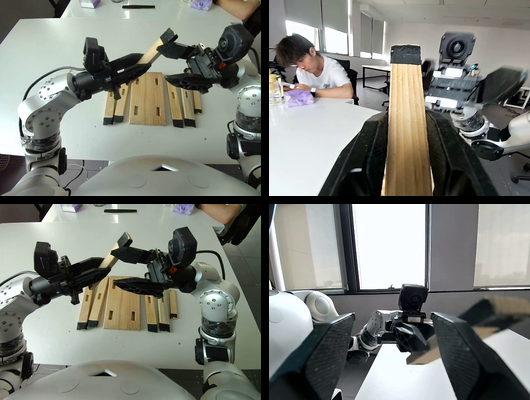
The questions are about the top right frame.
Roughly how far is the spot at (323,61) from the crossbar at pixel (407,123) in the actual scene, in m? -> They're about 1.032 m apart.
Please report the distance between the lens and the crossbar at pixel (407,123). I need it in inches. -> Roughly 3.4 in.
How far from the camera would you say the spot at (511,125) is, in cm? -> Approximately 26.5 cm.
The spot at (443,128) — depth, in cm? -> Somewhere near 6.7 cm.
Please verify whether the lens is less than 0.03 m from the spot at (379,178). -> nope
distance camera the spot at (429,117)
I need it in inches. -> Somewhere near 3.2 in.
